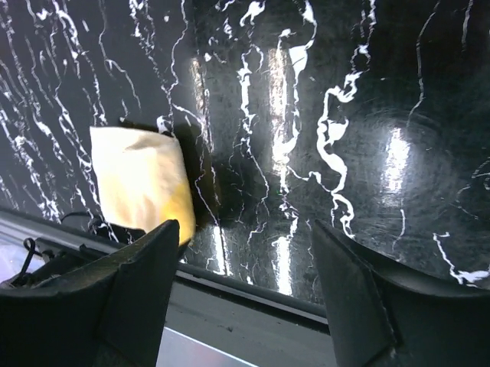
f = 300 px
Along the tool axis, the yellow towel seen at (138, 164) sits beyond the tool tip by 13.3 centimetres.
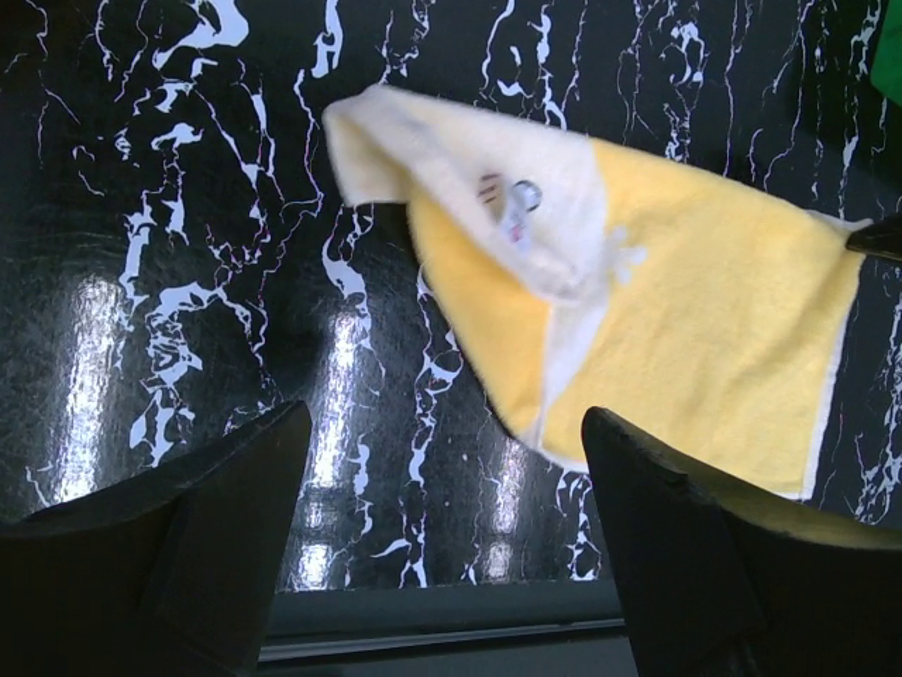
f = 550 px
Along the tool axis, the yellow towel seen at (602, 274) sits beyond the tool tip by 17.9 centimetres.
